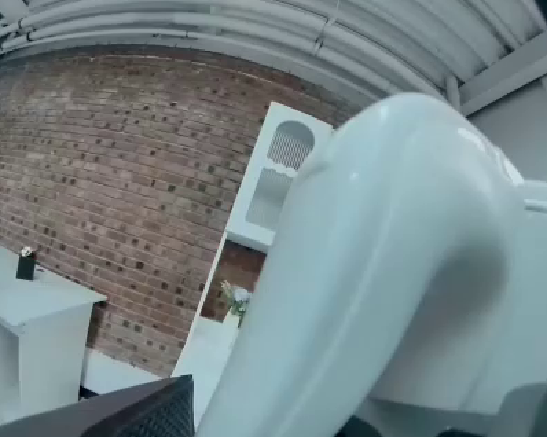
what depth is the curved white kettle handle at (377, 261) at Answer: 4.8 centimetres.
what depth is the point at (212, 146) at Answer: 126.5 centimetres.
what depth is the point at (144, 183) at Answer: 111.2 centimetres.
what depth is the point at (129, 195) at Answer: 107.3 centimetres.
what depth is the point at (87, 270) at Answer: 90.4 centimetres.
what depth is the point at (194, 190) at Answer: 117.5 centimetres.
